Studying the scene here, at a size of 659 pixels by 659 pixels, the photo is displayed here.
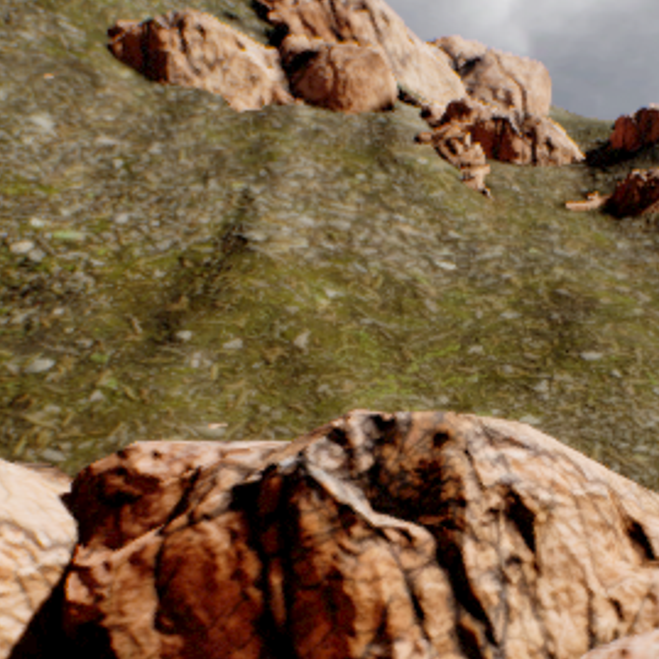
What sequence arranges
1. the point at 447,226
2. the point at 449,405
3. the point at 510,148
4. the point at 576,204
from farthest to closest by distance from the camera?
the point at 510,148
the point at 576,204
the point at 447,226
the point at 449,405

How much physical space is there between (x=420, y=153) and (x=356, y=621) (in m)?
52.5

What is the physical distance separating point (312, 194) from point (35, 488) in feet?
119

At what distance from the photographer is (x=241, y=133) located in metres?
69.0

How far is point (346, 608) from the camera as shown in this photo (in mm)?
20096

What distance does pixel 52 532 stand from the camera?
1020 inches

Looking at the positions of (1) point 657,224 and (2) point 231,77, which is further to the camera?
(2) point 231,77

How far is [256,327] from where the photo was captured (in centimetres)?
4335

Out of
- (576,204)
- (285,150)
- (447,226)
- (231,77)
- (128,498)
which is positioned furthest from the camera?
(231,77)

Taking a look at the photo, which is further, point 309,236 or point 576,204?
point 576,204

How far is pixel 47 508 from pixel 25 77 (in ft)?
178

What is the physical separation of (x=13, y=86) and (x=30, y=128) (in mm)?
7084

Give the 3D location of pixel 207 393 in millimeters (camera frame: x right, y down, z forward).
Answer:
(-5320, 3172, 38617)

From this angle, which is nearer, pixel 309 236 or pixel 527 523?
pixel 527 523

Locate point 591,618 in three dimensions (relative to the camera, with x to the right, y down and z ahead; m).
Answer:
(7.48, 8.29, 20.71)

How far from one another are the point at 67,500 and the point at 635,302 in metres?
32.9

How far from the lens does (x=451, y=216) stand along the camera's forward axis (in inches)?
2320

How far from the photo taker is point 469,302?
47.3 metres

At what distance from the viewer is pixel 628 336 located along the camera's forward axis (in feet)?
134

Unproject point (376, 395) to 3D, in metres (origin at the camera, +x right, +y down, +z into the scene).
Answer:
(2.36, 3.20, 37.70)

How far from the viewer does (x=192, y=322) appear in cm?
4435

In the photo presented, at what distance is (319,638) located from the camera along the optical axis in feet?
65.4

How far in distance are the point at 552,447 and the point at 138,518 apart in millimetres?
13127
